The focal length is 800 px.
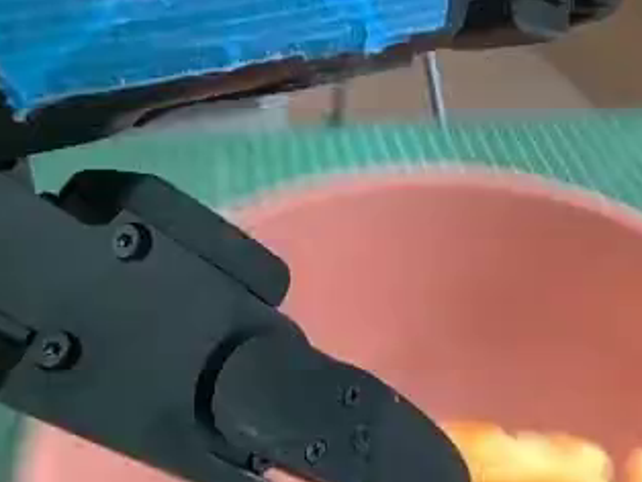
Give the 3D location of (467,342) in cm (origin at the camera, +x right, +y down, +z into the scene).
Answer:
(5.0, 3.4, 27.2)

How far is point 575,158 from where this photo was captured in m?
0.442

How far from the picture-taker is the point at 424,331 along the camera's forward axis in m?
0.270

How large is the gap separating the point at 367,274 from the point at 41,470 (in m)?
0.115

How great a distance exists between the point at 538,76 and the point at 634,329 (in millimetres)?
1705

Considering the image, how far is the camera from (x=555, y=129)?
466 millimetres

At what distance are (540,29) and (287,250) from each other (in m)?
0.138

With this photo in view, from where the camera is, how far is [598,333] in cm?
25.9

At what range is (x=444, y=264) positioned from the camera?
10.45 inches

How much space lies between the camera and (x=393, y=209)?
0.839ft

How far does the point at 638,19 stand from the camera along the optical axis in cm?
212.2

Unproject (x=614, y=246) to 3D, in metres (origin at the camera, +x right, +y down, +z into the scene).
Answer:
(0.094, 0.002, 0.249)

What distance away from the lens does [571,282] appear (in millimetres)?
260

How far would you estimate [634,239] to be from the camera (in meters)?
0.245

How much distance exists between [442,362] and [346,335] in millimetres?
36

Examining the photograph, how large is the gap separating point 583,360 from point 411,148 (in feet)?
0.685

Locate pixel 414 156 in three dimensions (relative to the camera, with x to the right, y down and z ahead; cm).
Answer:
(5.2, -4.7, 44.1)
